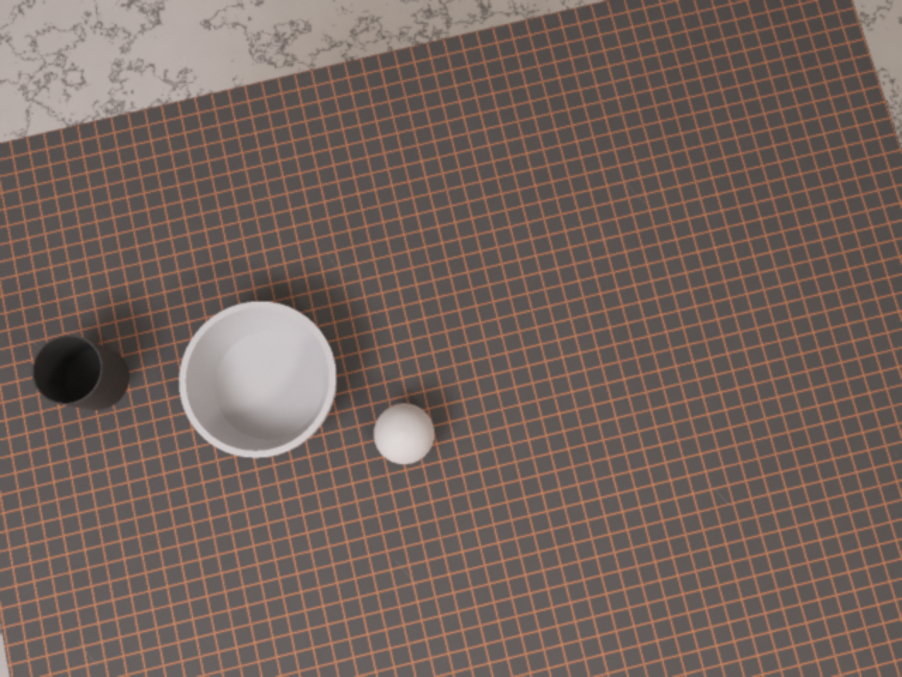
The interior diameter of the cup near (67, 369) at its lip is 1.8 inches.
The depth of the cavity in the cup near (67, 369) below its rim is 2.1 inches.
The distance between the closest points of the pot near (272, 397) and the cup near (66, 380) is 2.0 inches.
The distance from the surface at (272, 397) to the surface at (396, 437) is 4.2 inches.
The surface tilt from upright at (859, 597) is 90 degrees.
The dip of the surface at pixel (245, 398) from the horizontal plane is 0 degrees.
